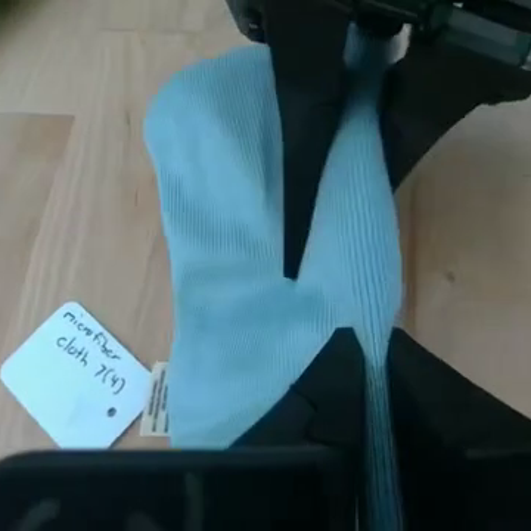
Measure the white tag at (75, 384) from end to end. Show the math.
Physical span ≈ 3.6 cm
Edge pixels: (39, 421), (118, 342)
Span in the image = √((118 - 39)² + (421 - 342)²) = 112 px
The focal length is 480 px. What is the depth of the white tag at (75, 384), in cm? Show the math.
Depth = focal length · physical span / span in the image = 480 · 3.6 / 112 = 15.4 cm
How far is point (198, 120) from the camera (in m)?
0.168
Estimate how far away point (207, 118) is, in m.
0.166
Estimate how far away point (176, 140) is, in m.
0.172
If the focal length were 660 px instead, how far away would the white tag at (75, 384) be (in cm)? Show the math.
Depth = focal length · physical span / span in the image = 660 · 3.6 / 112 = 21.2 cm
